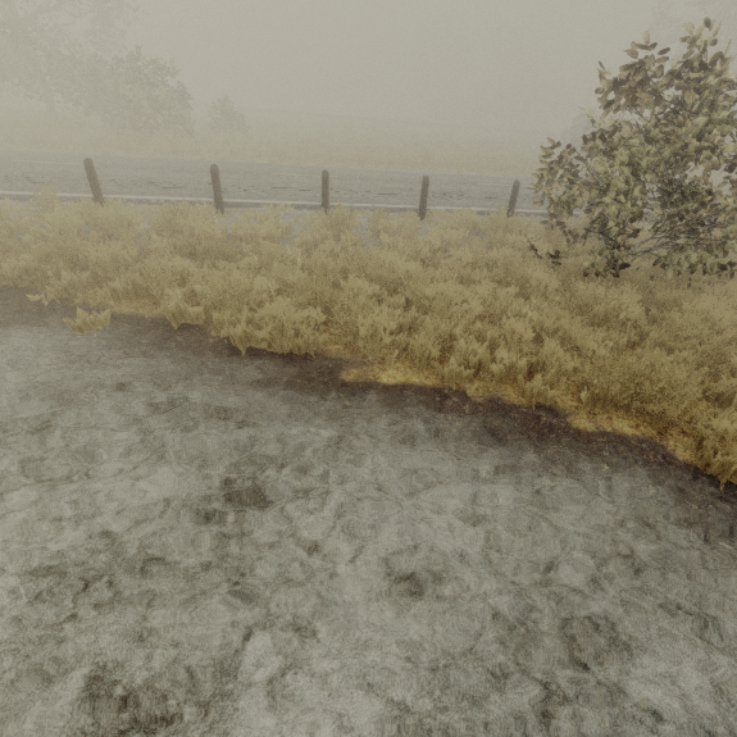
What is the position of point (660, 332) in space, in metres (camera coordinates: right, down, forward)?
(4.09, -0.50, 5.59)

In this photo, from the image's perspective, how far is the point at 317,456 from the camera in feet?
13.0

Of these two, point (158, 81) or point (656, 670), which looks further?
point (158, 81)

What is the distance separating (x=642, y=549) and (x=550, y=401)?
182 centimetres

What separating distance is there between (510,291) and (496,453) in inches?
139

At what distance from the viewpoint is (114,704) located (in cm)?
235

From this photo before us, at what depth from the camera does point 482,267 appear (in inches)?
318

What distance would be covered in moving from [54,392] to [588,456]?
224 inches

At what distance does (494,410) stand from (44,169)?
14.1 meters

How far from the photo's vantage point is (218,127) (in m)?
24.5

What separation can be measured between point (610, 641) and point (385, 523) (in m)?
1.75

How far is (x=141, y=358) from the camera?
5164mm

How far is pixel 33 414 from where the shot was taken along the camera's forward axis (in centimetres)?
426

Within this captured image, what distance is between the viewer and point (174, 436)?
4.11 m

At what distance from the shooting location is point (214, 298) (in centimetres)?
576

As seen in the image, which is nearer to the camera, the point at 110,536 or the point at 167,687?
the point at 167,687

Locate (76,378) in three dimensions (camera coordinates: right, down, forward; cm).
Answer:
(-330, 12, 477)

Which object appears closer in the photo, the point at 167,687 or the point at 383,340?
the point at 167,687

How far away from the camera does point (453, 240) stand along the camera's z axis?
8517 mm

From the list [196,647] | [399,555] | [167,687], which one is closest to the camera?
[167,687]

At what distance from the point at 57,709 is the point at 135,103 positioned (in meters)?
23.4

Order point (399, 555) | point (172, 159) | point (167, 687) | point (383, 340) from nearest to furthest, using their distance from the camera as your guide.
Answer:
point (167, 687)
point (399, 555)
point (383, 340)
point (172, 159)
